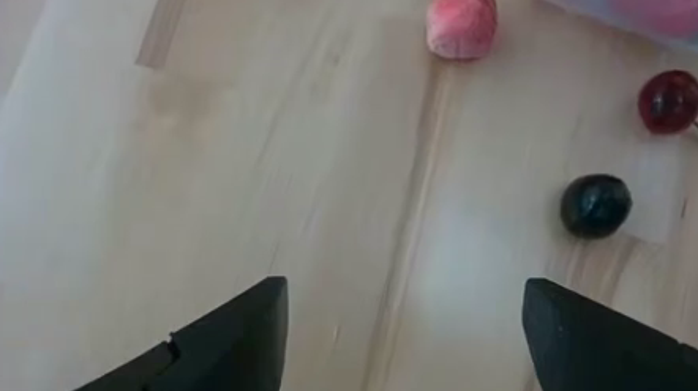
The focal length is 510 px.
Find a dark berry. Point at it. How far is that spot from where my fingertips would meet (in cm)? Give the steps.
Where the fingertips would meet: pixel (408, 300), depth ≈ 11.0 cm
Dark berry: pixel (594, 205), depth ≈ 18.0 cm
Ahead = object depth − fingertip depth = 18.0 − 11.0 = 7.0 cm
Right of the fingertips ≈ 7.2 cm
Down from the fingertips ≈ -2.1 cm
Straight-line distance = √(ahead² + right² + down²) = √(7.0² + 7.2² + (-2.1)²) = 10.3 cm
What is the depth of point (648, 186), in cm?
20.0
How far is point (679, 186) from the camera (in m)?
0.200
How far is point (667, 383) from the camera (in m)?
0.064
